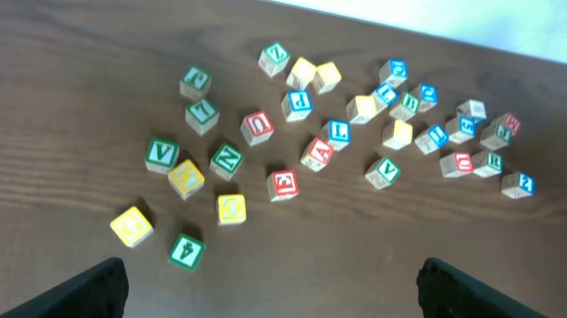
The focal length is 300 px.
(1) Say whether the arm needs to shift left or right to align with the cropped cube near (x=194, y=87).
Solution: left
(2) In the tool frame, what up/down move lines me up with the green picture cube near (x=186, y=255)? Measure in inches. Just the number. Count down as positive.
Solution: 5.8
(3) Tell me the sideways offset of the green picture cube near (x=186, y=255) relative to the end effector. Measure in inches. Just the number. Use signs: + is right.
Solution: -3.4
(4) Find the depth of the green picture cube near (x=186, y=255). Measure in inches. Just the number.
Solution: 12.4
